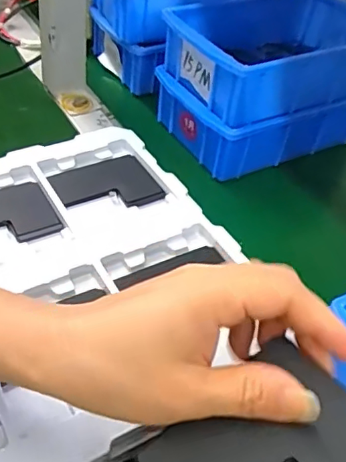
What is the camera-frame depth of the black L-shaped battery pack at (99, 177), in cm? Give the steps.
Edge pixels: (58, 196), (153, 177)
True size across the line of sight ≈ 8.9 cm
Size in pixels = √((153 − 58)² + (196 − 177)²) = 97 px
Focal length ≈ 520 px
Depth = focal length × true size / size in pixels = 520 × 8.9 / 97 = 47.7 cm
